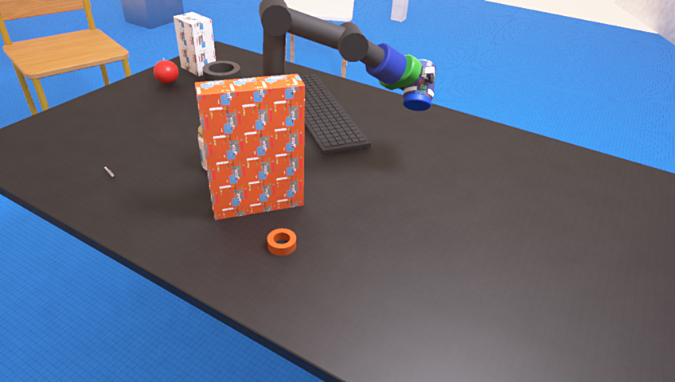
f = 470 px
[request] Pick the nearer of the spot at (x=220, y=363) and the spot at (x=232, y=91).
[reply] spot at (x=232, y=91)
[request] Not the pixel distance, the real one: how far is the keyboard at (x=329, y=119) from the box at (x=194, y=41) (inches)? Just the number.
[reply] 19.7
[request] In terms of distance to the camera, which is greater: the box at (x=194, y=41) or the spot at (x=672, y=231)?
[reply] box at (x=194, y=41)
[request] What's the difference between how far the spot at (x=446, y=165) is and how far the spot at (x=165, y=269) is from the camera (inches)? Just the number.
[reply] 12.3
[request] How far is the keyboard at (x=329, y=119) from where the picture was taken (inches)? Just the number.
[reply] 49.8
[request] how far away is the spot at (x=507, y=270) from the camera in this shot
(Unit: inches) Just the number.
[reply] 34.5
